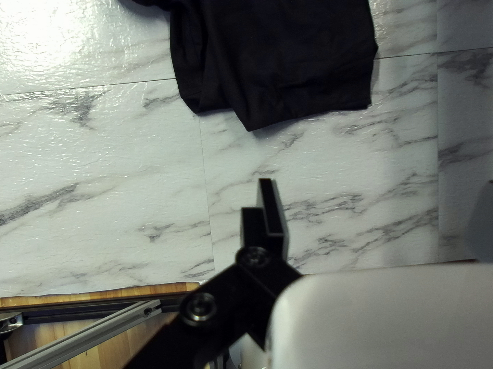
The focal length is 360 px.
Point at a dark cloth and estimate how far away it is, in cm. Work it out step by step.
Location: (272, 55)
Edges: (173, 65), (372, 65)
Apparent span = 372 − 173 = 199 px
Real span ≈ 24.7 cm
Depth = focal length × real span ÷ apparent span = 360 × 24.7 ÷ 199 = 44.7 cm
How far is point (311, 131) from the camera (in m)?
0.466
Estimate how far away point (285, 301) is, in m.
0.076
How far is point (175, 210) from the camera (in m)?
0.481
